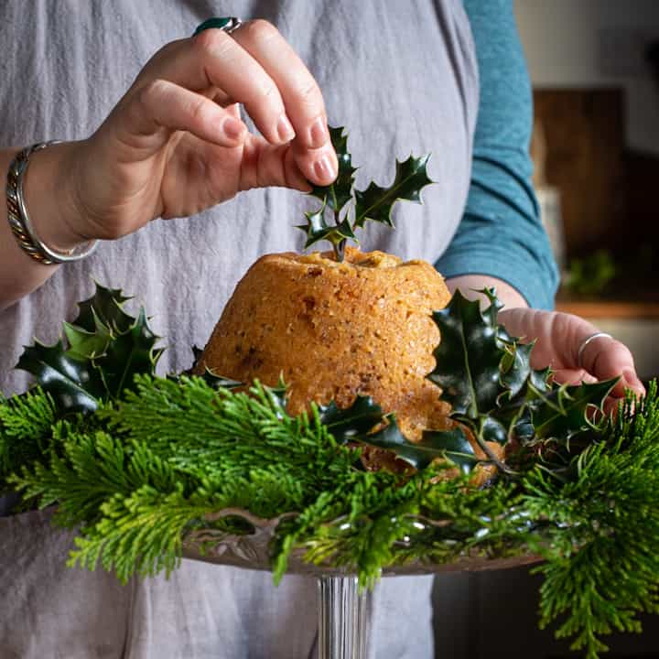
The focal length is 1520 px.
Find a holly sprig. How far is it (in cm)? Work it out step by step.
Position in the image: (358, 200)
Edge pixels: (304, 231), (429, 156)
Apparent size = √((429 − 304)² + (231 − 156)²) = 146 px
Actual size ≈ 7.7 cm
Depth = focal length × actual size / apparent size = 1520 × 7.7 / 146 = 80.2 cm
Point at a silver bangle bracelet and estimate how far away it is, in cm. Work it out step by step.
Position in the image: (24, 217)
Edge pixels: (12, 160), (55, 264)
Apparent size = √((55 − 12)² + (264 − 160)²) = 113 px
Actual size ≈ 6.3 cm
Depth = focal length × actual size / apparent size = 1520 × 6.3 / 113 = 84.7 cm
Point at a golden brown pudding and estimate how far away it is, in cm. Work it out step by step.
Position in the image: (336, 332)
Edge pixels: (223, 313), (432, 349)
Apparent size = √((432 − 223)² + (349 − 313)²) = 212 px
Actual size ≈ 10.7 cm
Depth = focal length × actual size / apparent size = 1520 × 10.7 / 212 = 76.7 cm
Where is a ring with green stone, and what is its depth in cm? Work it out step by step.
Position in the image: (220, 25)
Edge pixels: (197, 27), (242, 22)
Apparent size = √((242 − 197)² + (27 − 22)²) = 45 px
Actual size ≈ 2.5 cm
Depth = focal length × actual size / apparent size = 1520 × 2.5 / 45 = 84.4 cm
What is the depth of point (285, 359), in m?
0.762
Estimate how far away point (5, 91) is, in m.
0.984
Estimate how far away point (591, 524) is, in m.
0.665
